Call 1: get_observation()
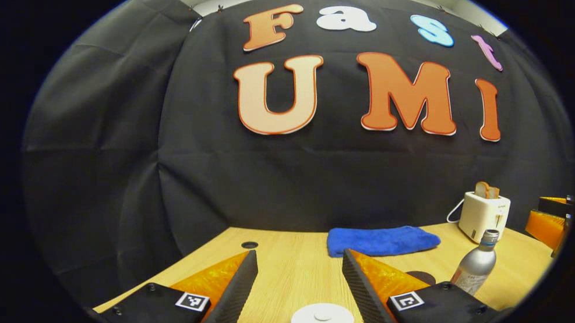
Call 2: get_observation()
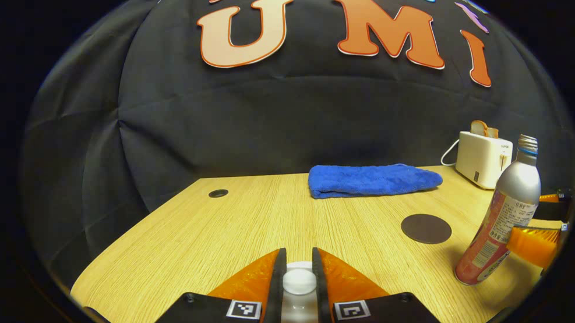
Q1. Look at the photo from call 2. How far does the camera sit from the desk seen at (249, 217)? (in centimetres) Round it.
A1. around 36 centimetres

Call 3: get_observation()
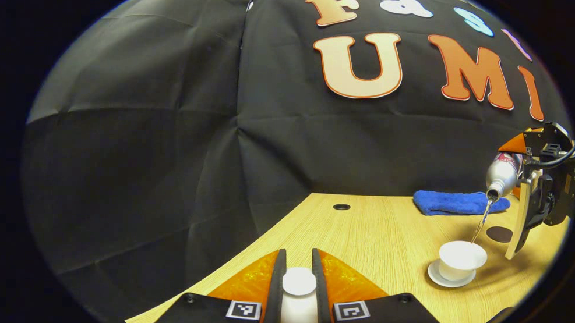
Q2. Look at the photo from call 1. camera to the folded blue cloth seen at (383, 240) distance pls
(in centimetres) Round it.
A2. around 45 centimetres

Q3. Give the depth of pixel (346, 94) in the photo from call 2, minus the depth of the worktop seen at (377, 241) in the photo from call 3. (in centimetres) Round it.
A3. 14 centimetres

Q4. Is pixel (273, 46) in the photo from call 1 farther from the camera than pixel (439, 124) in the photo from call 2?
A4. yep

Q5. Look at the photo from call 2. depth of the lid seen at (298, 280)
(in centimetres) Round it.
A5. around 9 centimetres

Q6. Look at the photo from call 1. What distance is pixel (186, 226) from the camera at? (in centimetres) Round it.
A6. around 65 centimetres

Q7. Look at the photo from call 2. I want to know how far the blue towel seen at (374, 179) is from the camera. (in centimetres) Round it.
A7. around 42 centimetres

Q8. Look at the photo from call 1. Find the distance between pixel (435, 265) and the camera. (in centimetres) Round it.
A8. around 28 centimetres

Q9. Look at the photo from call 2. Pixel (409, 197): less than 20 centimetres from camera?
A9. nope

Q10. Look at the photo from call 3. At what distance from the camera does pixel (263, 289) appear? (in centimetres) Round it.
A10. around 8 centimetres

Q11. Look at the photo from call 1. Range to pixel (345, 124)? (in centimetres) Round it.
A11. around 55 centimetres

